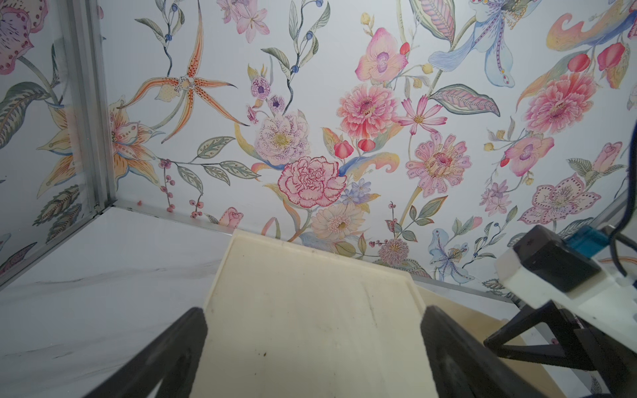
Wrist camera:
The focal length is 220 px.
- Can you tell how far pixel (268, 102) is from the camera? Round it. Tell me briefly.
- From where the picture was taken, pixel (268, 102) is about 45 centimetres away.
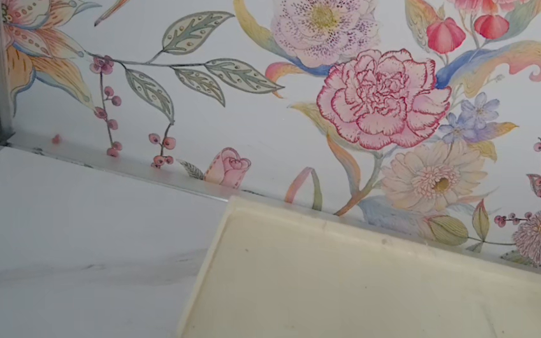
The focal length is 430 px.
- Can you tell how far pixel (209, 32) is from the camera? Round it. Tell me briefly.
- From where the picture was taken, pixel (209, 32) is about 50 centimetres away.
